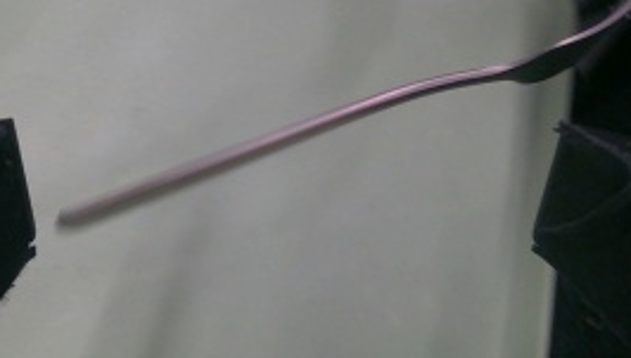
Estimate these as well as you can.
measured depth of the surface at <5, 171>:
0.076 m
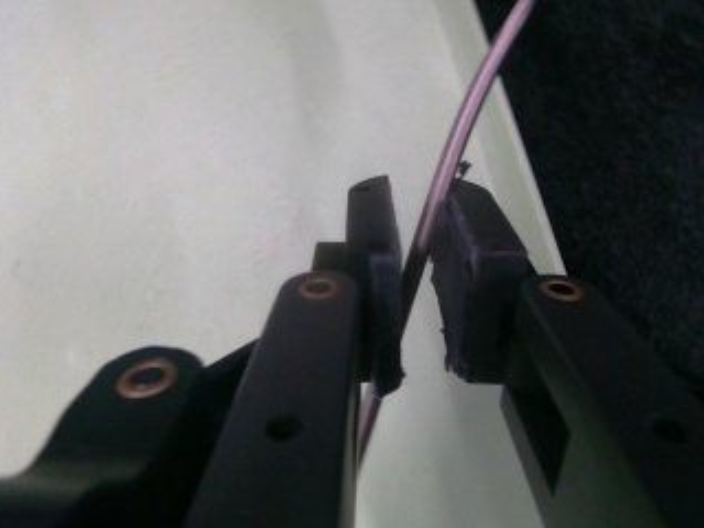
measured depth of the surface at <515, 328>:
0.085 m
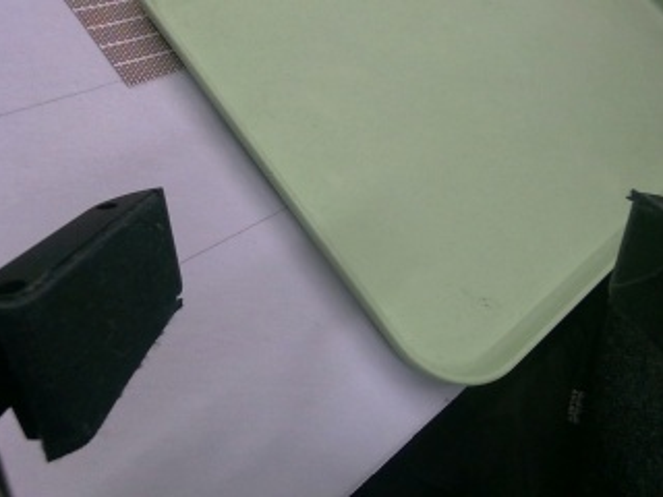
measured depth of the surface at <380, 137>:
0.225 m
